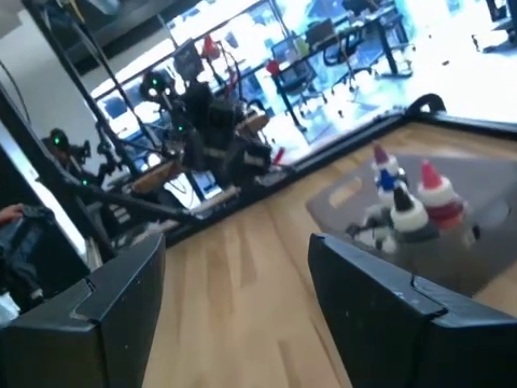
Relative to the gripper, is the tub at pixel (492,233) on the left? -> No
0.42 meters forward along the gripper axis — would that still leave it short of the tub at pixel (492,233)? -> No
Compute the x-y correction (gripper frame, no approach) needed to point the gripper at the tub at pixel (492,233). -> Right 0.235 meters, then down 0.083 meters
